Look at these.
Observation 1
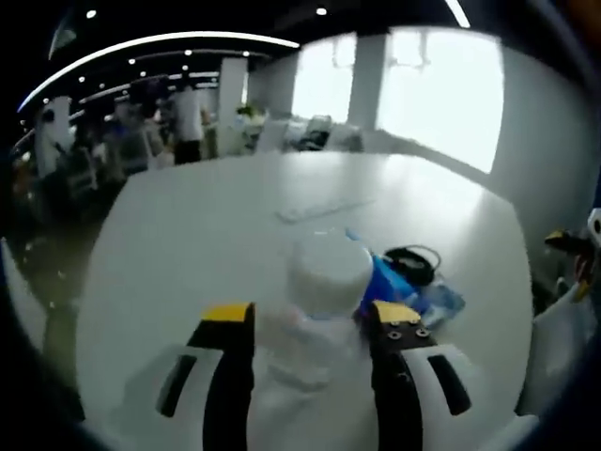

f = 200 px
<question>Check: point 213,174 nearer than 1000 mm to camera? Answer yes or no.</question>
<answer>yes</answer>
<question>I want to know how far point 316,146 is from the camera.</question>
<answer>The camera is 2360 mm from point 316,146.</answer>
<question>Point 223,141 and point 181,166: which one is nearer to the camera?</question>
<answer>Point 181,166 is closer to the camera.</answer>
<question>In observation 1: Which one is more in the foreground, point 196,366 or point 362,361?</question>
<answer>Looks like point 196,366.</answer>
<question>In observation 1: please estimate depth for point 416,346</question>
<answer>Its depth is about 62 mm.</answer>
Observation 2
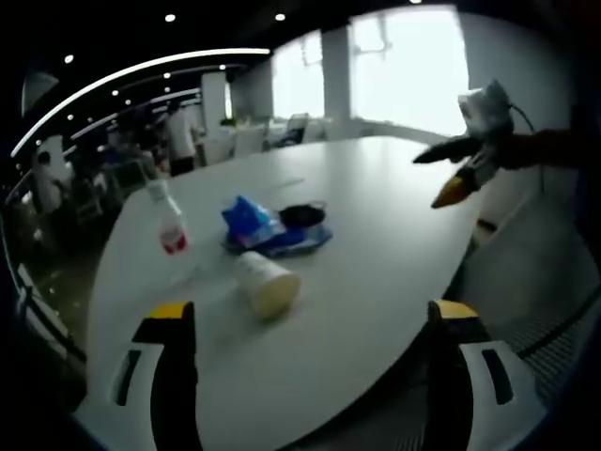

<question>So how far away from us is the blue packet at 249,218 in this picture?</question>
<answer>Roughly 377 mm.</answer>
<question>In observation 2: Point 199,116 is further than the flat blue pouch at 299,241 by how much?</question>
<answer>Estimated 4078 mm.</answer>
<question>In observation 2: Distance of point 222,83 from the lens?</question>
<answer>Looks like 4128 mm.</answer>
